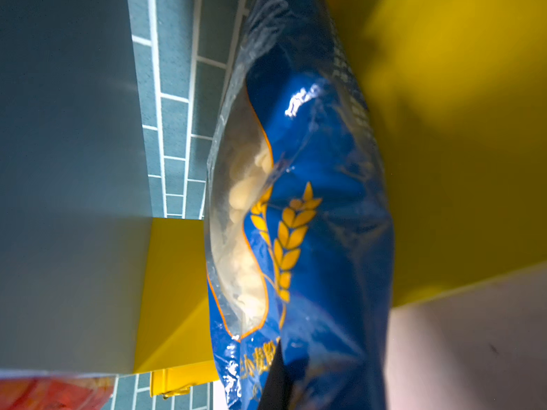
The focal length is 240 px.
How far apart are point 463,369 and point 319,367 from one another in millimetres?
56

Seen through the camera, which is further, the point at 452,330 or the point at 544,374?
the point at 452,330

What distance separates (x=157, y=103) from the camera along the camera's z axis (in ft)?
1.14

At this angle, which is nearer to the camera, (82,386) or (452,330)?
(452,330)

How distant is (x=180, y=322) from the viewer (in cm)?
32.7

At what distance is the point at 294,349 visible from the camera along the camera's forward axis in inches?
2.63

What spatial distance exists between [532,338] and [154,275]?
0.37 m

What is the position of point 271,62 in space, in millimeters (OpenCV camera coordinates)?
(0, -53, 96)

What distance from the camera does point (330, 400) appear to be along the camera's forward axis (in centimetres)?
5.7

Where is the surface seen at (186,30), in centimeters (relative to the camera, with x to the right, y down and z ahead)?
(-9.4, -17.9, 27.3)

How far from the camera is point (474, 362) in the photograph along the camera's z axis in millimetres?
72

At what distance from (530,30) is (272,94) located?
0.244 feet

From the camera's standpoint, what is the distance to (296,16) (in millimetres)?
108

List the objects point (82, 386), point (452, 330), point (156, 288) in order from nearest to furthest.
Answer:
point (452, 330)
point (82, 386)
point (156, 288)

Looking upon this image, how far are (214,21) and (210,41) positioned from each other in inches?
0.81

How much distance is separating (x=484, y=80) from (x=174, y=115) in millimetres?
377

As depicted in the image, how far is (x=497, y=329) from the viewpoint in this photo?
0.07 metres

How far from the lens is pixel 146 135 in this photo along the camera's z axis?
39.6 cm

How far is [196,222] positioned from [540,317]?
401 mm

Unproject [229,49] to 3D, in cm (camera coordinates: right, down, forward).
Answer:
(-5.1, -17.3, 29.2)

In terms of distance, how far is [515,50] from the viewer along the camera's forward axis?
0.06m

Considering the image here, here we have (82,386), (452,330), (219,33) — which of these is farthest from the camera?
(219,33)

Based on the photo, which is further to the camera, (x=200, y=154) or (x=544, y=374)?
(x=200, y=154)
